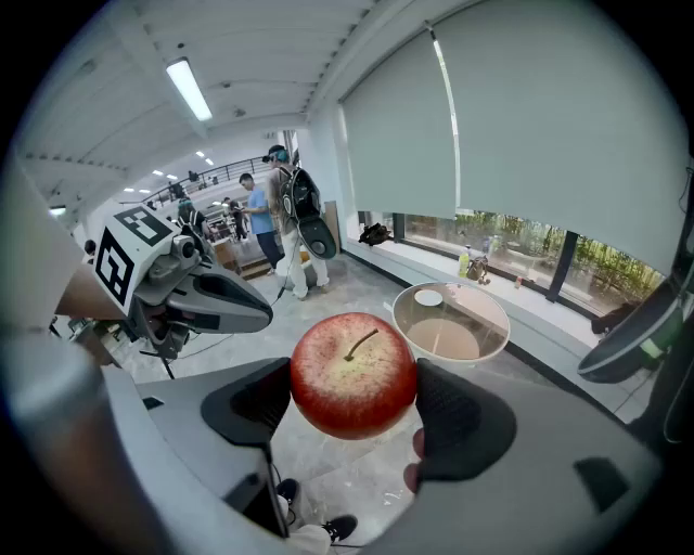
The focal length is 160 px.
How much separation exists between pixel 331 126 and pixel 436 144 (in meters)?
1.95

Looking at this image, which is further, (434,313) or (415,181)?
(415,181)

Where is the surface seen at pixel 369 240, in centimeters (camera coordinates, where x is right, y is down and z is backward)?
(28.6, -54.8, -228.6)

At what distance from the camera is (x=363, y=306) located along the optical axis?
181.5cm

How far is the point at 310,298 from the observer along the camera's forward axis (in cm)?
208.7

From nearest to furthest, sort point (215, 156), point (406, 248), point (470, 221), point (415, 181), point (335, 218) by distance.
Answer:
point (470, 221) < point (415, 181) < point (406, 248) < point (335, 218) < point (215, 156)

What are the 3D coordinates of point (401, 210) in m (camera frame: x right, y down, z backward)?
(0.651, -0.839, -1.890)

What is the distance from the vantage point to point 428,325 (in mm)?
769

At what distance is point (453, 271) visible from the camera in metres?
1.33

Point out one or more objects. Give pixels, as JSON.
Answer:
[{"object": "apple", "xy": [352, 374]}]

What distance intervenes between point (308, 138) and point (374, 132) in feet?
7.46

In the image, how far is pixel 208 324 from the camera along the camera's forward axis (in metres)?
0.12

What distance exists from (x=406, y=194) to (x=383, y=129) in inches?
34.78

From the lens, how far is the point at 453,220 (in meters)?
1.50

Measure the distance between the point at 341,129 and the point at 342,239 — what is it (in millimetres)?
2052

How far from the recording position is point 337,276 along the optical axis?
2.53 m

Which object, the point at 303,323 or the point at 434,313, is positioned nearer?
the point at 434,313

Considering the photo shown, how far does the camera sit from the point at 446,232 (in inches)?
64.90
